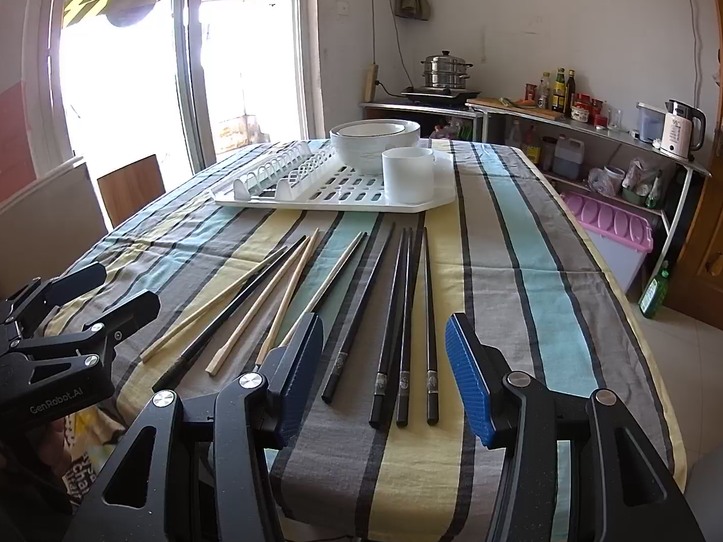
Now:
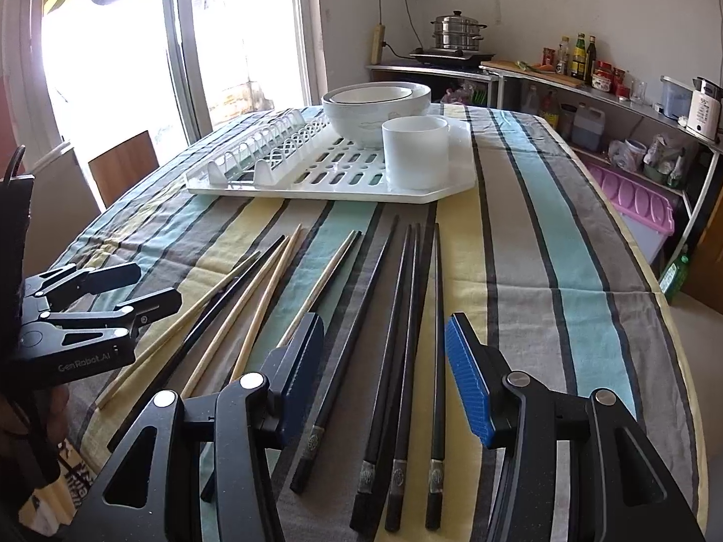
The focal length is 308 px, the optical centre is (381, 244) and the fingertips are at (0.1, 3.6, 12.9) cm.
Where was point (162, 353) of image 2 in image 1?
[206, 318]
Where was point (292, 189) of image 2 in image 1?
[309, 203]
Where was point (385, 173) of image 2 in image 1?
[383, 192]
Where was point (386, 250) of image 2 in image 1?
[386, 246]
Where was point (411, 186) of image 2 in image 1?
[404, 201]
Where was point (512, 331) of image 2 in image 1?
[483, 295]
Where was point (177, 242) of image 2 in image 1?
[210, 241]
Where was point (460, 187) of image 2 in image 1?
[444, 201]
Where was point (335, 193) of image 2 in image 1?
[344, 205]
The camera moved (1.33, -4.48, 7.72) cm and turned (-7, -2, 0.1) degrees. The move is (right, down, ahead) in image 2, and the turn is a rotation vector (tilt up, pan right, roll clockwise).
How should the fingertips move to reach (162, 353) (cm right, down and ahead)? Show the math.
Same point in image 1: (206, 318)
Lens distortion: too large to triangulate
Estimated depth ≈ 17.3 cm
Right of the camera ≈ -16.1 cm
Down from the camera ≈ 8.1 cm
From the fingertips = (right, down, depth) − fingertips = (-16.1, 8.1, 17.3) − (0.1, 3.6, 12.9) = (-16.2, 4.5, 4.4) cm
Would the fingertips close on that exact spot? no
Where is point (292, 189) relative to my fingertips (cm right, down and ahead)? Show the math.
Same point in image 1: (309, 203)
Lens distortion: small
With the camera's turn undone = (309, 203) rotated by (7, 2, -0.1) degrees = (319, 164)
Parallax in x = 319 − 292 = 27 px
Pixels from centre = 319 − 381 = -62 px
Depth = (focal length × move right − pixels from centre × move ahead) / parallax = (308 × 1.33 − (-62) × 7.72) / 27 = (409.64 − (-478.64)) / 27 = 888.28 / 27 = 32.9 cm
Right of the camera ≈ -9.9 cm
Down from the camera ≈ -6.1 cm
From the fingertips = (right, down, depth) − fingertips = (-9.9, -6.1, 32.9) − (0.1, 3.6, 12.9) = (-10.0, -9.7, 20.0) cm
Would the fingertips close on that exact spot? no
